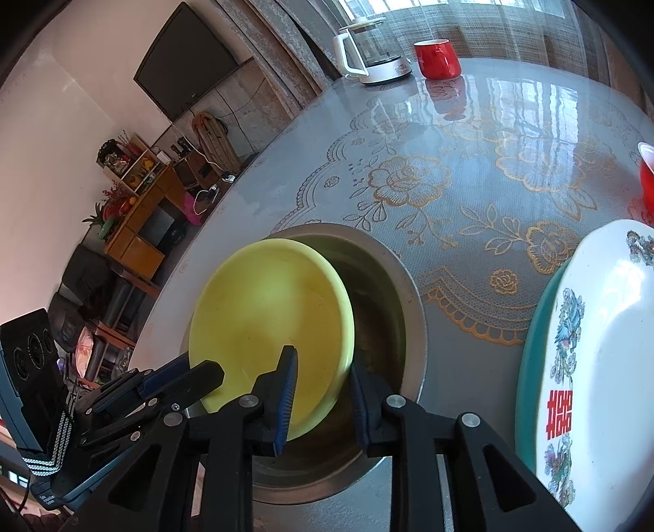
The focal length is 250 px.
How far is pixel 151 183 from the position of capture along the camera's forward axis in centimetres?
202.8

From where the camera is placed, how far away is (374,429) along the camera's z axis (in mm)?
69

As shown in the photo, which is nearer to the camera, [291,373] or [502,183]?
[291,373]

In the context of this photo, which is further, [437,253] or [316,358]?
[437,253]

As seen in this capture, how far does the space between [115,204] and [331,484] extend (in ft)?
10.085

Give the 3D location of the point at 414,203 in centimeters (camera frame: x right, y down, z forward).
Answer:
(8.5, -7.6, 21.1)

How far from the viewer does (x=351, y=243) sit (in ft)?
0.481

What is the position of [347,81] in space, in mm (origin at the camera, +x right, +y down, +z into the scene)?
(75, -588, 545)

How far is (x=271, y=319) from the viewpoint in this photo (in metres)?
0.166

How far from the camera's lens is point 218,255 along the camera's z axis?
1.059 ft

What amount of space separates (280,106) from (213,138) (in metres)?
0.651

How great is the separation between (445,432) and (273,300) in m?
0.130

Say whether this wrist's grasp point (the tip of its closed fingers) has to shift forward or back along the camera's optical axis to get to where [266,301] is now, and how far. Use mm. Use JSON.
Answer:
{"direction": "forward", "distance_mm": 37}

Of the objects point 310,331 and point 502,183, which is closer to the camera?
point 310,331

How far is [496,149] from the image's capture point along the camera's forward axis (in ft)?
0.639

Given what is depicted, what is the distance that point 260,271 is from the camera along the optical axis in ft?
0.524

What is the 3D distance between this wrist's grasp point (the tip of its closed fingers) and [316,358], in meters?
0.016

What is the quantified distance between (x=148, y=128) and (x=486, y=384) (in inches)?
115.26

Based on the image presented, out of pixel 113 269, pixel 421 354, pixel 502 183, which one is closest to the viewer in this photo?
pixel 421 354

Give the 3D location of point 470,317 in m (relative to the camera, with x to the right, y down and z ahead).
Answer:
(0.096, 0.020, 0.141)

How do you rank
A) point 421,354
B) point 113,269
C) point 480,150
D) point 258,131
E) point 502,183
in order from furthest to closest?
point 113,269 > point 258,131 > point 480,150 > point 502,183 > point 421,354

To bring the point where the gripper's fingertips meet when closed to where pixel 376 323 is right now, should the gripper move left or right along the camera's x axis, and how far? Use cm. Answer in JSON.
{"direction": "right", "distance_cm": 3.1}

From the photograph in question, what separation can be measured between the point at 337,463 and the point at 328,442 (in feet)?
0.088

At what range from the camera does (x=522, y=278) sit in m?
0.133

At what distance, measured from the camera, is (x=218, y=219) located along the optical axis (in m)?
0.387

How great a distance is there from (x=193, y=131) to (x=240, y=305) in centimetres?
201.5

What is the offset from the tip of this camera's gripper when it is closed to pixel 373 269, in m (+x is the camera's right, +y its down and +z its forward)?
(0.028, -0.046, 0.009)
